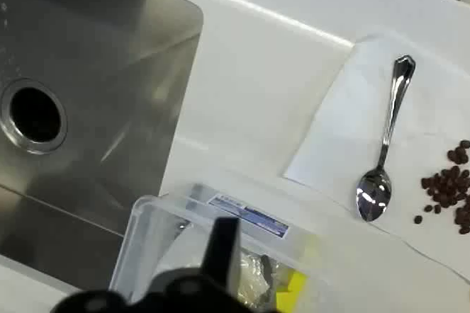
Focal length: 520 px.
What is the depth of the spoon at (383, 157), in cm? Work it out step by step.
Real size ≈ 17.1 cm
Endpoints: (365, 220), (413, 58)
Apparent size = √((413 - 365)² + (220 - 58)²) = 169 px
Distance from the camera = focal length · real size / apparent size = 520 · 17.1 / 169 = 52.6 cm
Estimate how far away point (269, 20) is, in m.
0.509
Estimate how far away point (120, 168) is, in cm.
79.1
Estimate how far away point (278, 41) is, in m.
0.514
